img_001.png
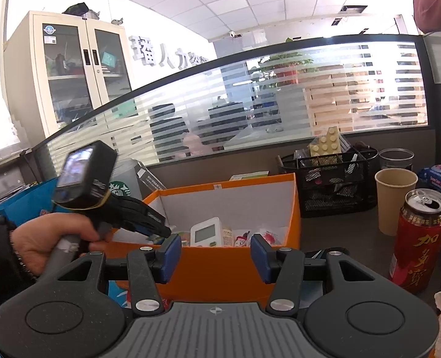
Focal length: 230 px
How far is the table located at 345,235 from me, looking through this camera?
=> 33.4 centimetres
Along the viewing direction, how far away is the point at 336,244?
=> 32.0 centimetres
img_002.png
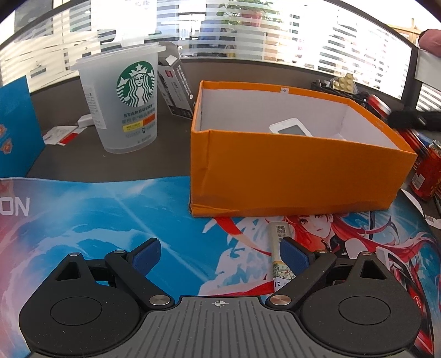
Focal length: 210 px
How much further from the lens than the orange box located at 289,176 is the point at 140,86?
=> 8.1 centimetres
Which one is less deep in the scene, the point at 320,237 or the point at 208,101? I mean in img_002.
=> the point at 320,237
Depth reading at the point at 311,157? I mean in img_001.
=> 44.2 centimetres
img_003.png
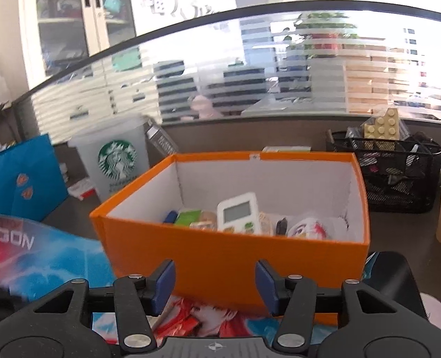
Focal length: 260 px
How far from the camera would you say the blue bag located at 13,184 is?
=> 44.9 centimetres
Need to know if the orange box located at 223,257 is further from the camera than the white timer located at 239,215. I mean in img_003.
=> no
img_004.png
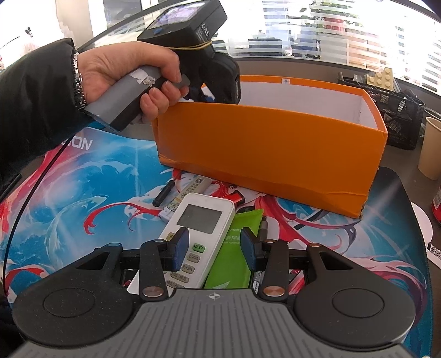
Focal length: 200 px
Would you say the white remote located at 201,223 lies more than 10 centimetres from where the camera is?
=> yes
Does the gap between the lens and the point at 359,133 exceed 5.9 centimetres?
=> yes
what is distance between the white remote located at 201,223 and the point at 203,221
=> 0.2 centimetres
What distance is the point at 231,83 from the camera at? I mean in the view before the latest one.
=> 48.9 centimetres
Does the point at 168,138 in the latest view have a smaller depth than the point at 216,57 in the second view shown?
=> yes
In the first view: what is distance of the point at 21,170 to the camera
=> 92.7 centimetres
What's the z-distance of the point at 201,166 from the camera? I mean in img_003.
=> 40.9 centimetres
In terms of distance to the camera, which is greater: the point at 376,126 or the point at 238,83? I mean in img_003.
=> the point at 238,83
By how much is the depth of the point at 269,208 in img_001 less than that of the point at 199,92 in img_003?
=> 12.5 centimetres
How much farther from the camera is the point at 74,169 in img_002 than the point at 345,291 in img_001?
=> 23.0 centimetres
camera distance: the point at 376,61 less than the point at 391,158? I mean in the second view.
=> no
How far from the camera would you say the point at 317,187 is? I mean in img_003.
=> 34.7 centimetres
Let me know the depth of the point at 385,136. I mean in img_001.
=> 40.9 centimetres
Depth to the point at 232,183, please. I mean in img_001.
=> 40.3 centimetres
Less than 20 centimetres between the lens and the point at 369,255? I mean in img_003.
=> no
